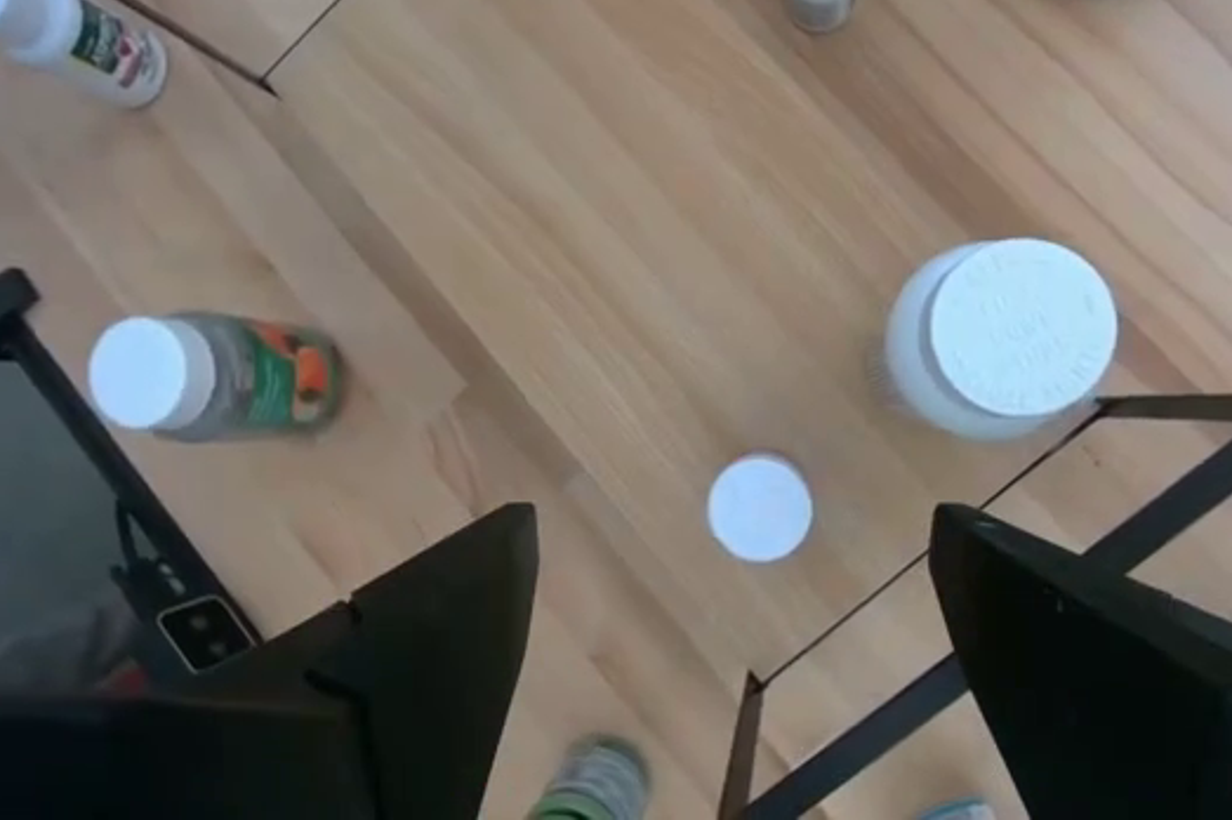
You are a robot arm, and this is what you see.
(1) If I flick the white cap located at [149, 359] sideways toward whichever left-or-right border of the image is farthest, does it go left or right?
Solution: Right
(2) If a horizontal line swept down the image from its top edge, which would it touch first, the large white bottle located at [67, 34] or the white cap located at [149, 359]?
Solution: The large white bottle
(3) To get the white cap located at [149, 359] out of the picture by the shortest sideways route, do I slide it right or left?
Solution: Left
